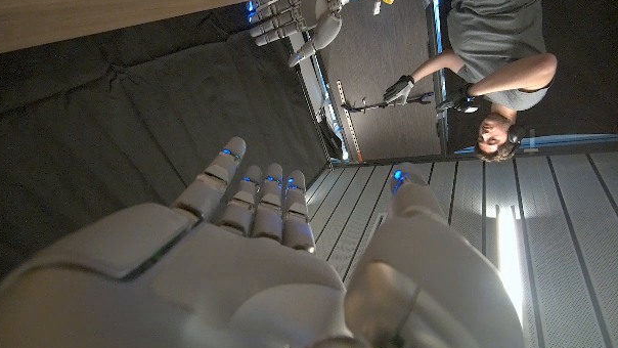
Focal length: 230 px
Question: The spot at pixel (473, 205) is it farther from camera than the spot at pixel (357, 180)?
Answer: no

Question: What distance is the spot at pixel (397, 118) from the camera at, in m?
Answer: 2.19m

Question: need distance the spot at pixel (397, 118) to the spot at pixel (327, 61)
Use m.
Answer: 0.81m

